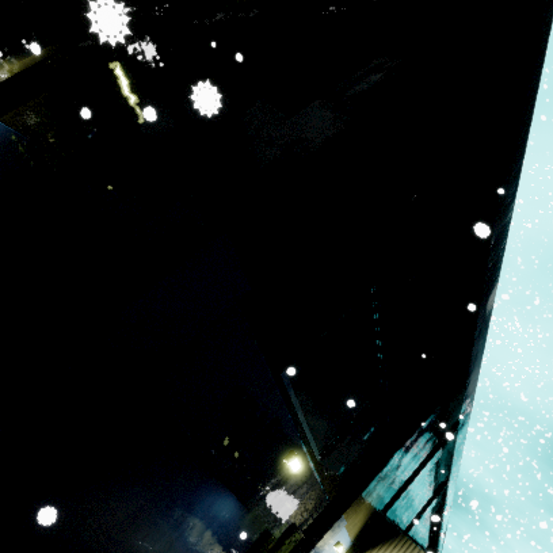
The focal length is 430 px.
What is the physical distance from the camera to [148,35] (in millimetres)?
12848

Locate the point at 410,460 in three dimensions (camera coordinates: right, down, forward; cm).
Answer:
(468, 648, 1436)

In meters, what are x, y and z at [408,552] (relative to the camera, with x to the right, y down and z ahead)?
(4.55, 9.48, 13.62)

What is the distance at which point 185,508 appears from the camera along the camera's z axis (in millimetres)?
6966

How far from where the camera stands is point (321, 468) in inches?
402

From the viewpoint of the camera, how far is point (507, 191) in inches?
324

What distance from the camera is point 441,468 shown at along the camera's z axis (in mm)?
17135

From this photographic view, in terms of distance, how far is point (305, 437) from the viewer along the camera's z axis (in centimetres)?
894

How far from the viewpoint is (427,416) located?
12783mm

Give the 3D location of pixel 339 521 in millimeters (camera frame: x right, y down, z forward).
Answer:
(1789, 6915, 11304)

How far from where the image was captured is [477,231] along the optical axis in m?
3.80

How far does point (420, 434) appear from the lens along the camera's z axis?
1310 centimetres
